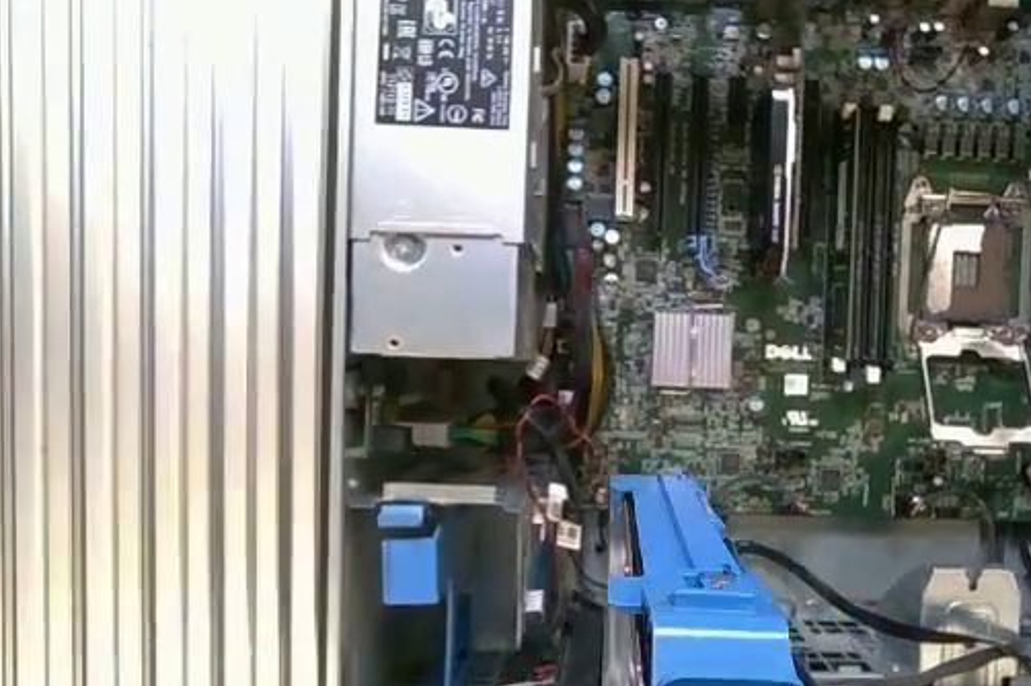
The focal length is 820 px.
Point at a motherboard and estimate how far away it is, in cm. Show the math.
Location: (857, 315)
Opposite edges: (830, 511), (848, 4)
Apparent size = √((848 - 830)² + (511 - 4)²) = 507 px
True size ≈ 28.9 cm
Distance from the camera = focal length · true size / apparent size = 820 · 28.9 / 507 = 46.7 cm
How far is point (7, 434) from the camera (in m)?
0.30
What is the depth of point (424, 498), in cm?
32.3
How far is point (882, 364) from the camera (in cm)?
45.3
